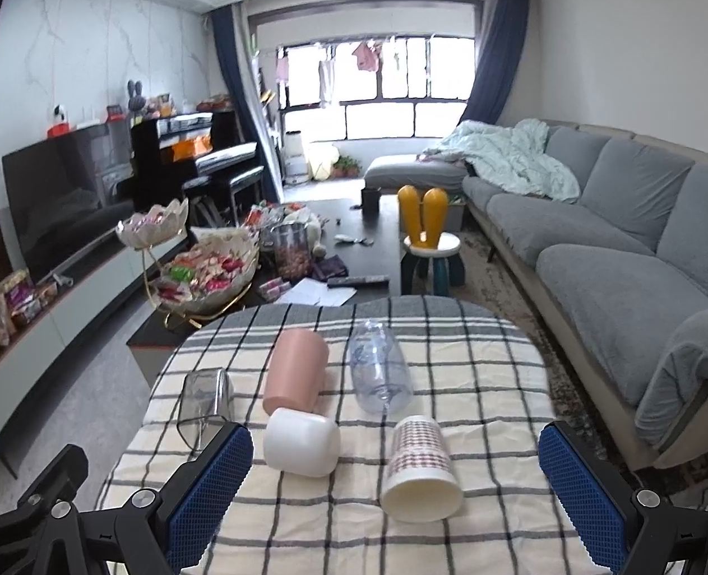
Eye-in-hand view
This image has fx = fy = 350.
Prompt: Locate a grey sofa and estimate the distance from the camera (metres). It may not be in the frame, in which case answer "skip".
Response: (643, 255), 0.97 m

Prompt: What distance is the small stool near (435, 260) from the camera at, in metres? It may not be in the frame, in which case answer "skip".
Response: 1.51

